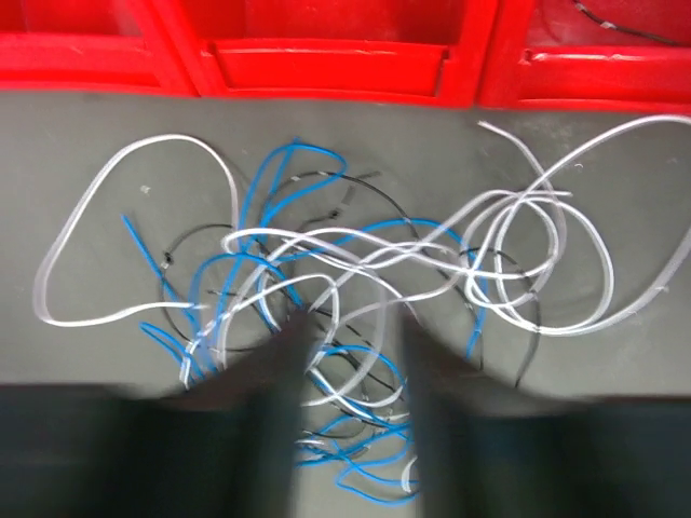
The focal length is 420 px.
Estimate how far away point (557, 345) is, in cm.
22.9
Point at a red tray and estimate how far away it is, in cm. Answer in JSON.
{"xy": [392, 51], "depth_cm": 15.9}
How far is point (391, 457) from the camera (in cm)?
26.1
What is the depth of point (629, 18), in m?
0.184
